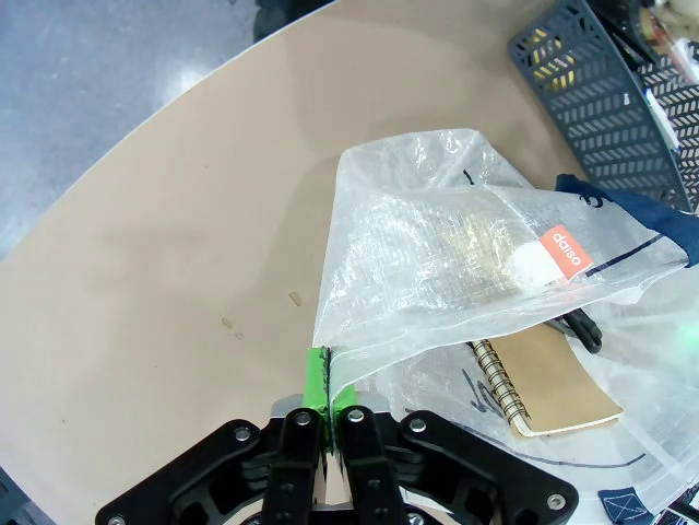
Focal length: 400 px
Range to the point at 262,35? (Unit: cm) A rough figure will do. 108 centimeters or so.
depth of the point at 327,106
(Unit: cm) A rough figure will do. 31 centimeters.
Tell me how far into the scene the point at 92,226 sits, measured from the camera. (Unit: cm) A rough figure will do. Somewhere near 28 centimeters.
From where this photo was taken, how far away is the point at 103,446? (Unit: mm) Somewhere near 286 millimeters.
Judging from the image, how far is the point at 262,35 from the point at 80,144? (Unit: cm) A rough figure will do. Close to 67 centimeters.
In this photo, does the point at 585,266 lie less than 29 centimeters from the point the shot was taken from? yes
